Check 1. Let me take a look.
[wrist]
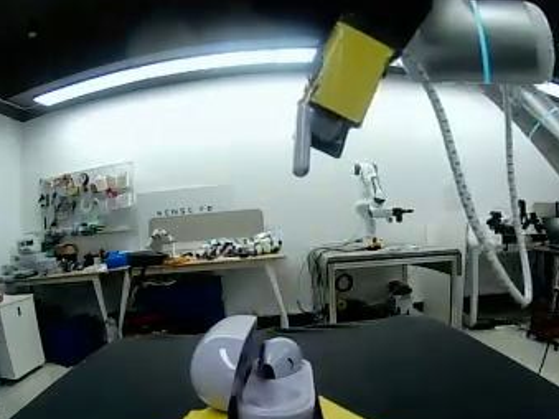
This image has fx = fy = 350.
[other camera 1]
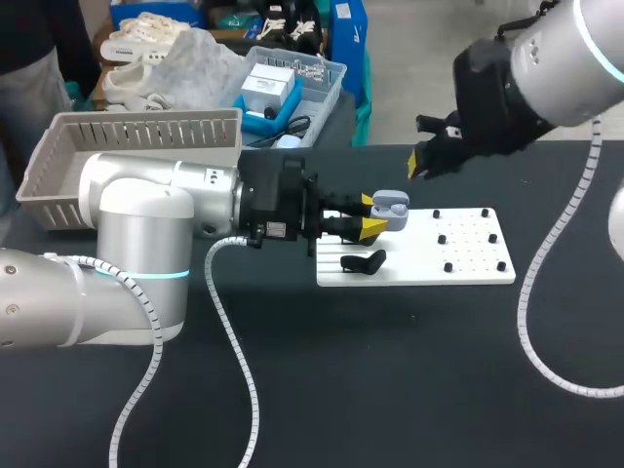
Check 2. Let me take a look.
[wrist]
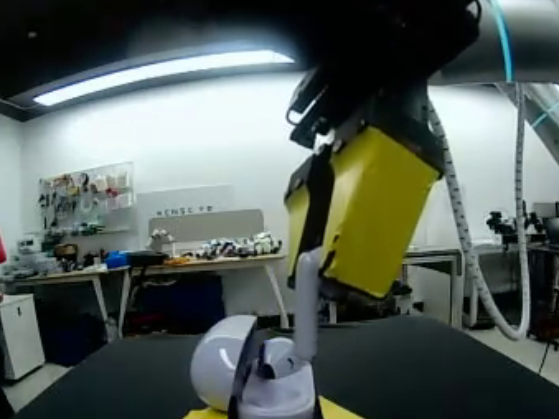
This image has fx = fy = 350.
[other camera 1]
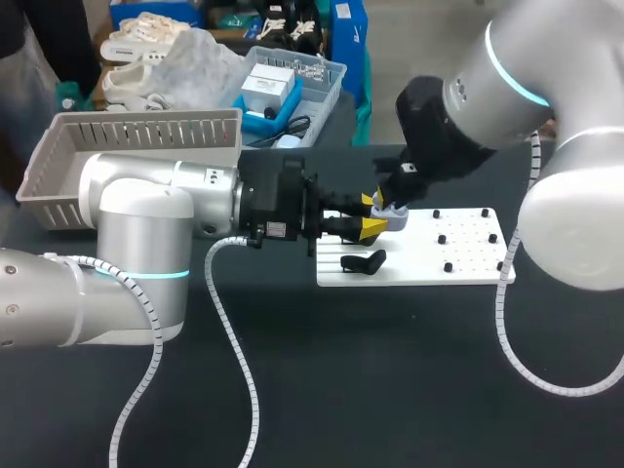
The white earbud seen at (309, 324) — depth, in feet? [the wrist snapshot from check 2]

0.3

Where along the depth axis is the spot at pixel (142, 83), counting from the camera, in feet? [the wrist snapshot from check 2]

10.5

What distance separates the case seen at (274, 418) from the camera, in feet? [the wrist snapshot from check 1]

0.3

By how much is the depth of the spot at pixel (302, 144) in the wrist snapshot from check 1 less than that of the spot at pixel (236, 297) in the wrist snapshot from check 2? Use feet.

9.4

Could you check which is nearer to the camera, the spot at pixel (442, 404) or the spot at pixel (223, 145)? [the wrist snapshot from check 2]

spot at pixel (442, 404)

